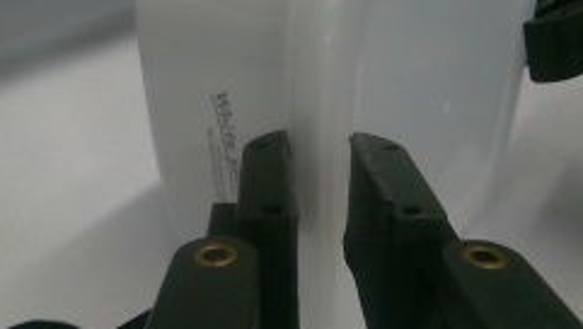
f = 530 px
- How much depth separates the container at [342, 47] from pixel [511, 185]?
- About 15.7 cm.
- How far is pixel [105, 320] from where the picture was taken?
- About 15.2 cm.
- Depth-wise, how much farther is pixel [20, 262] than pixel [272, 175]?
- About 5.7 cm.
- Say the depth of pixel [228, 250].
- About 7.5 cm.
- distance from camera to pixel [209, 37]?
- About 12.8 cm.
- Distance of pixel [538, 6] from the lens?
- About 19.2 cm.
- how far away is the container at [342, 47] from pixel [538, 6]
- About 11.9 cm.
